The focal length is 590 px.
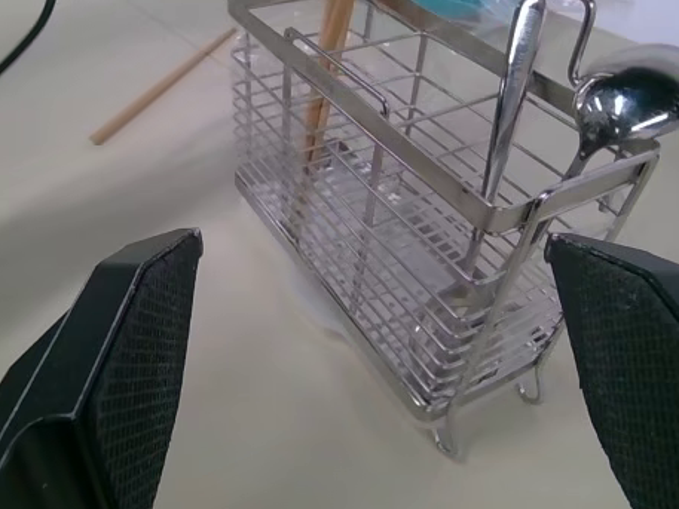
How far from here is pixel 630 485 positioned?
8.0cm

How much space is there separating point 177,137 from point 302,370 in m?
0.220

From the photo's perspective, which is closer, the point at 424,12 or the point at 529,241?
the point at 529,241

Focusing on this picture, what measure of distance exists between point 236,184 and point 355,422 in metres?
0.179

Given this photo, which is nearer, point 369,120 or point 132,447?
point 132,447

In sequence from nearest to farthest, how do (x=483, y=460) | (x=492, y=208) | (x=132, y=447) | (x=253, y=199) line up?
1. (x=132, y=447)
2. (x=492, y=208)
3. (x=483, y=460)
4. (x=253, y=199)

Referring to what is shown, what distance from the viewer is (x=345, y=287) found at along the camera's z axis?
0.324 m

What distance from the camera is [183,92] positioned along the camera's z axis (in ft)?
1.539

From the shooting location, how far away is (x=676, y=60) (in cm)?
23.0

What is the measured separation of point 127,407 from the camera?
0.066 metres

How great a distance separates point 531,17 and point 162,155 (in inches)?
10.70

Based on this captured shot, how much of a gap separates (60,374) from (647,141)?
23.8 cm

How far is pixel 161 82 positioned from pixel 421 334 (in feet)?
1.054

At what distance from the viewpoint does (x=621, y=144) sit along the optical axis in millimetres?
235

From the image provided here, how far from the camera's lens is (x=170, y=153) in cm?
41.0

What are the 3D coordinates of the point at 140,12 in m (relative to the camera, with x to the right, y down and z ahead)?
(-0.203, -0.248, 0.568)

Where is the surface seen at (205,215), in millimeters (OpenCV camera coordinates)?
(-85, -25, 368)

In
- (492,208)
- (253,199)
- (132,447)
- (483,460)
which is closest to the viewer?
(132,447)

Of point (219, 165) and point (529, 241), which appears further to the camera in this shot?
point (219, 165)

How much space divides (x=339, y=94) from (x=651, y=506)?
7.31 inches

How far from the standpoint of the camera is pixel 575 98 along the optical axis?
229 millimetres

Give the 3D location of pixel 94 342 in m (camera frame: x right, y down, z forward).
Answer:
(-0.027, 0.010, 0.062)

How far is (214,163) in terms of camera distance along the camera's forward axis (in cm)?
40.7
